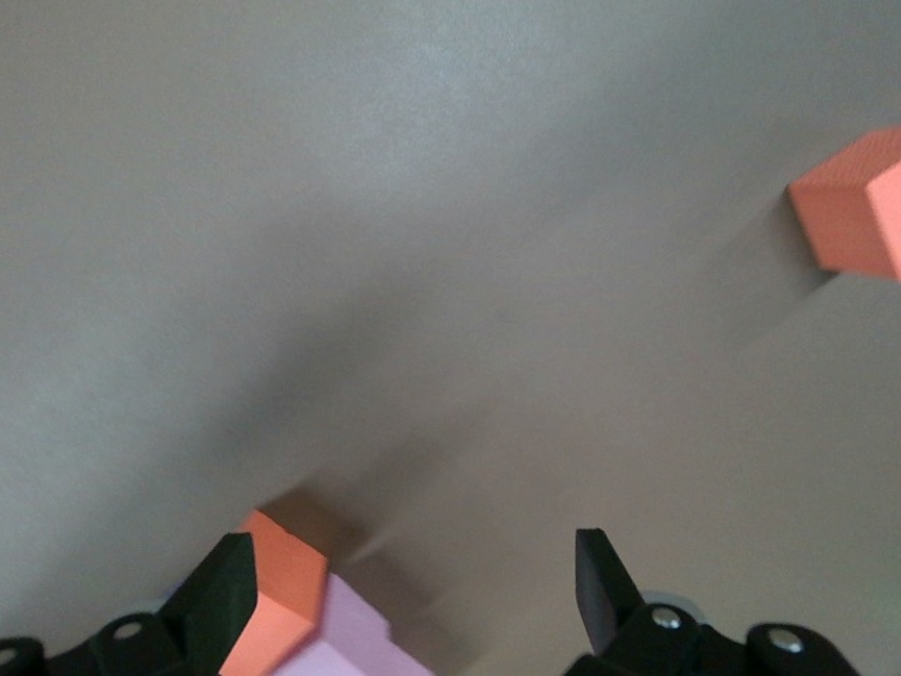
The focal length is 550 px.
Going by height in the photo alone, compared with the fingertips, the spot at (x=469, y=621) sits lower.
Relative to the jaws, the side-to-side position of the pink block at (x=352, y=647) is 5.0 cm left.
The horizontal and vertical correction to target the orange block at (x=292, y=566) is 8.8 cm left and 10.1 cm down.
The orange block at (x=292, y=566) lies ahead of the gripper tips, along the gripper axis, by 16.4 cm.
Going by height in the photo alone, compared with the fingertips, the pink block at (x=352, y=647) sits lower.
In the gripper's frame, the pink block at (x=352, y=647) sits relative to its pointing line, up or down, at 14.9 cm down.
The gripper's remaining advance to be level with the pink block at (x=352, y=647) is 15.5 cm.
